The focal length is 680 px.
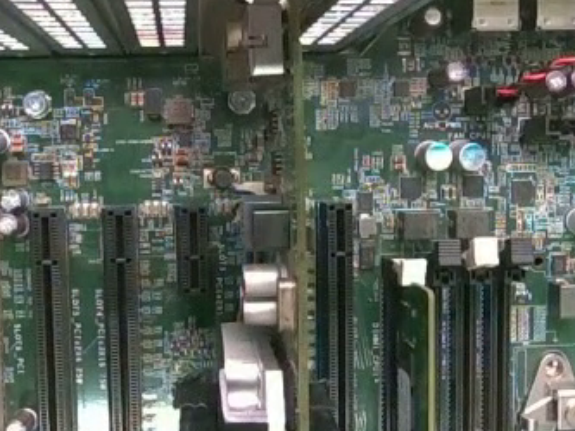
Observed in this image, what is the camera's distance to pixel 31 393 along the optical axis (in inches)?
7.59

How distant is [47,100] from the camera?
0.19 m

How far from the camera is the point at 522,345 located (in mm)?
215

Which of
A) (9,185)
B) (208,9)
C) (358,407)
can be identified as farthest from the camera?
(358,407)

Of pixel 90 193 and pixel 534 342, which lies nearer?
pixel 90 193

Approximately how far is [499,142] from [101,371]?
0.14m

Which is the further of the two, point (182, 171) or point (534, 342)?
point (534, 342)

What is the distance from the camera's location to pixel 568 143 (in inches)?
8.30

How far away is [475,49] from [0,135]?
13.9 centimetres

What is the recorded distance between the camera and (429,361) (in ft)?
0.59

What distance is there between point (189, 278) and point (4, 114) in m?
0.07

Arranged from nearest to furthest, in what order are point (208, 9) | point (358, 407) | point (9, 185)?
point (208, 9), point (9, 185), point (358, 407)

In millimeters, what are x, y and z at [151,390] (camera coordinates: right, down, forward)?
(-40, 51, 198)

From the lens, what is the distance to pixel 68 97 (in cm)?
18.8

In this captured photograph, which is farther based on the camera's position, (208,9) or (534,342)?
(534,342)

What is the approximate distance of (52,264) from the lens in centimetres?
18.8

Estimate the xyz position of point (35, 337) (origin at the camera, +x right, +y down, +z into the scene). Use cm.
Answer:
(-7.3, 3.5, 19.1)

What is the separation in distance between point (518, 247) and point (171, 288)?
0.10 m

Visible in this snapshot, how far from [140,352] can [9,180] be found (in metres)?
0.06

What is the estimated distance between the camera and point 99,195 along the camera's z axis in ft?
0.63

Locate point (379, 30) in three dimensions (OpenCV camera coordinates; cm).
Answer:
(2.2, -4.6, 16.8)

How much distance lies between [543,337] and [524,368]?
1.1 cm

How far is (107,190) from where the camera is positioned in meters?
0.19
